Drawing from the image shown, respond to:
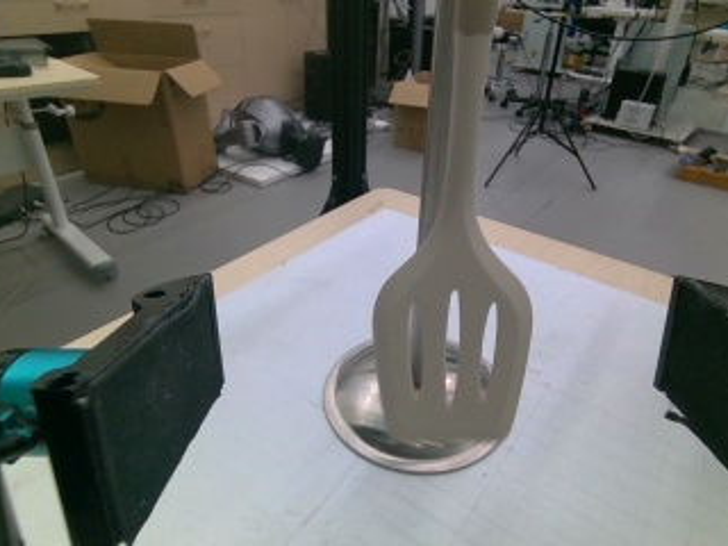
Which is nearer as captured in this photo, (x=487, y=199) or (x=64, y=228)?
(x=64, y=228)

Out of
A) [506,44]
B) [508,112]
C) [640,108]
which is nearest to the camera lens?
[640,108]

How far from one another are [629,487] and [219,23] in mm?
3004

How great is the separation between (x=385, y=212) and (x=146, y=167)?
189.8 centimetres

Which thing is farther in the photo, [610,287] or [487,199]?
[487,199]

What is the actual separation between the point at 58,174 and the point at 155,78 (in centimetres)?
79.7

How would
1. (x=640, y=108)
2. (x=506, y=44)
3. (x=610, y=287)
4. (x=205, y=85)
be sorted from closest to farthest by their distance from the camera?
(x=610, y=287) < (x=205, y=85) < (x=640, y=108) < (x=506, y=44)

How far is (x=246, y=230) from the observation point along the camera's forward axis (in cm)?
198.2

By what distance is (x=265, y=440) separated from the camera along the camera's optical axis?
361 millimetres

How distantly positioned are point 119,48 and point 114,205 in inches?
29.00

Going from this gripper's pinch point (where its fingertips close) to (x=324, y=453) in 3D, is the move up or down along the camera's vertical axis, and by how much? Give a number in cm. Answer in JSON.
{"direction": "down", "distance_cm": 12.1}

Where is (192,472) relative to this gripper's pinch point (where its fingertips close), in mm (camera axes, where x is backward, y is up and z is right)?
(-225, -127, -131)

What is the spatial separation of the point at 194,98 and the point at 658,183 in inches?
93.23

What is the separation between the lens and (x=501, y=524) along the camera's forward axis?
305 mm

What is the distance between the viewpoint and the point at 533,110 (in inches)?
142.23

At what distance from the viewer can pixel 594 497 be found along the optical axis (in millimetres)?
321

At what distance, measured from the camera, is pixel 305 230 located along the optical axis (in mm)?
651

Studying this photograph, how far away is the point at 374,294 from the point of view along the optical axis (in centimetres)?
51.7

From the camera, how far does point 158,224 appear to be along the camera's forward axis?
201.5cm

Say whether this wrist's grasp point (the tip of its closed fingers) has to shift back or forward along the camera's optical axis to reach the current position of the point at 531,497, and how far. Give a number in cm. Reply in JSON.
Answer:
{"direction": "forward", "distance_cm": 20.8}

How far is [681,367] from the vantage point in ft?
0.288

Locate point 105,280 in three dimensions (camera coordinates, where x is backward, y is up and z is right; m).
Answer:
(-1.669, -0.026, -0.850)

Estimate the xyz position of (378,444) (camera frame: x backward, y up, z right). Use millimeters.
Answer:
(-353, -123, 11)

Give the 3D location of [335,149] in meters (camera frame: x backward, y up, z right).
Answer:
(-1.528, 0.382, -0.086)

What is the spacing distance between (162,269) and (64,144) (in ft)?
3.600

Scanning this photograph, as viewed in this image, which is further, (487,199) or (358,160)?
(487,199)

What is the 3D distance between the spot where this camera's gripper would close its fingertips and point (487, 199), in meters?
2.311
